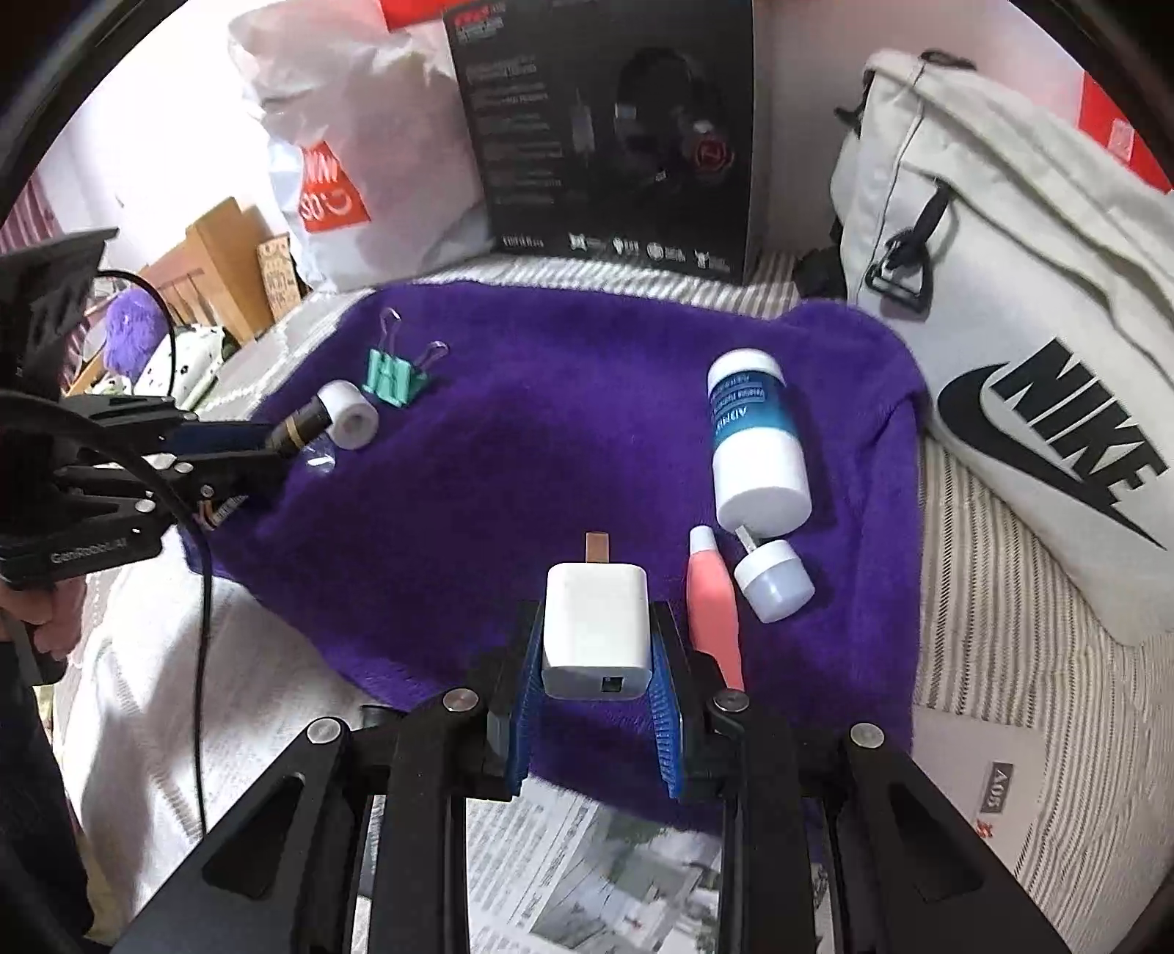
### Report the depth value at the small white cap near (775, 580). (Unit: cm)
Roughly 13.9 cm

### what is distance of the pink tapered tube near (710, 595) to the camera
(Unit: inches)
Roughly 5.9 in

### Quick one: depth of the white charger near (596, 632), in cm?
Roughly 10.2 cm

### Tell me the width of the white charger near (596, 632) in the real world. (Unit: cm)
Roughly 2.5 cm

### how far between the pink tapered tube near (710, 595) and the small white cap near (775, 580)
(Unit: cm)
Roughly 2.3 cm

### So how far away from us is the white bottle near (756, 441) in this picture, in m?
Roughly 0.154 m

